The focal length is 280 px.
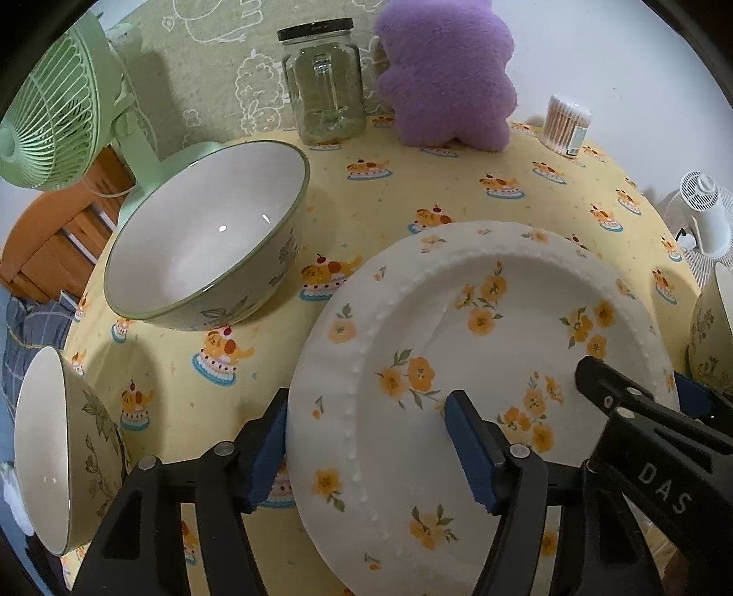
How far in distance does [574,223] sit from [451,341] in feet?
0.552

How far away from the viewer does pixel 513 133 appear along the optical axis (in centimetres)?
25.7

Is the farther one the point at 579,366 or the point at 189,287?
the point at 189,287

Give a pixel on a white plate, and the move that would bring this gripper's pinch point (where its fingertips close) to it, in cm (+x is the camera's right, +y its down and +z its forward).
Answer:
(504, 344), offset (7.0, -2.2, 0.3)

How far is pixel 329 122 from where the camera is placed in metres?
0.226

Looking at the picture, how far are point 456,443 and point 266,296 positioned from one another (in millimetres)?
105

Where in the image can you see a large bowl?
(206,234)

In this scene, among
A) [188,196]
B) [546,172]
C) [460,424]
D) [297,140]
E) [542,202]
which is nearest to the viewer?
[460,424]

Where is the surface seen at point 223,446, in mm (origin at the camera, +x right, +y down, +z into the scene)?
(-46, 40, 74)

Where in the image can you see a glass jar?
[325, 82]

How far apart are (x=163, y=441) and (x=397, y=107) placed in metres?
0.325

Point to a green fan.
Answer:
[55,114]

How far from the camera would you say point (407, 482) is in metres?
0.104

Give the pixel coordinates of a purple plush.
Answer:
(449, 73)

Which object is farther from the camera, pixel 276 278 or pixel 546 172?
pixel 546 172

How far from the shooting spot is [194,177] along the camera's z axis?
0.140 m

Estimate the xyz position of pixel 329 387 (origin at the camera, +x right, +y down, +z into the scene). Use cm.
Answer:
(-1.5, 2.6, 10.5)

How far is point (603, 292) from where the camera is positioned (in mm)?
115

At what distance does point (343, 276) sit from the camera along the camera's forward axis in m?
0.168

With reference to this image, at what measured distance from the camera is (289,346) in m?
0.149

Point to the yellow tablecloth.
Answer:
[412,183]

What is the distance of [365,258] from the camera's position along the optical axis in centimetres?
17.3
